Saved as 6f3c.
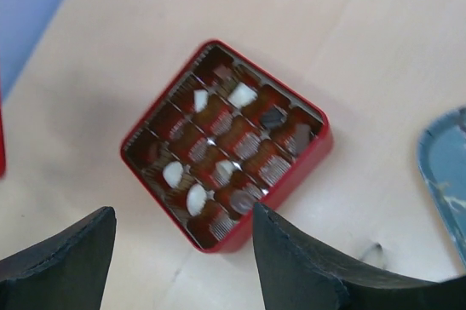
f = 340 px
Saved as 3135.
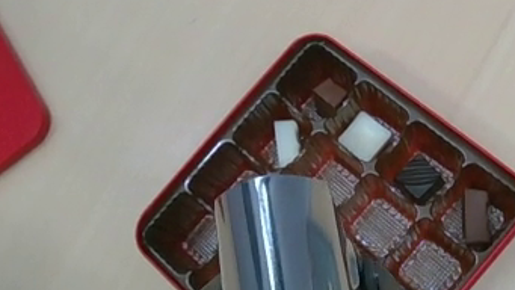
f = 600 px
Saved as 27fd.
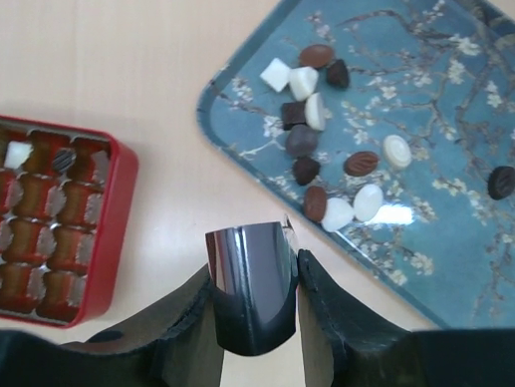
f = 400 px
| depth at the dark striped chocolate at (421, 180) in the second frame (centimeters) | 38.7 |
